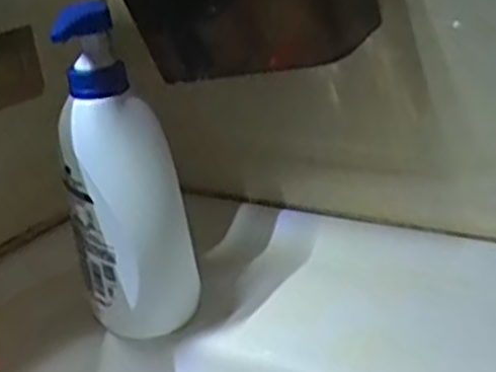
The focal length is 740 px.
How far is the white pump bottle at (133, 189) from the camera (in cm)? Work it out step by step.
Opposite edges: (81, 1), (155, 337)
Physical span ≈ 21.9 cm
Apparent span = √((155 - 81)² + (337 - 1)²) = 344 px
Distance from the camera = focal length · physical span / apparent span = 740 · 21.9 / 344 = 47.1 cm
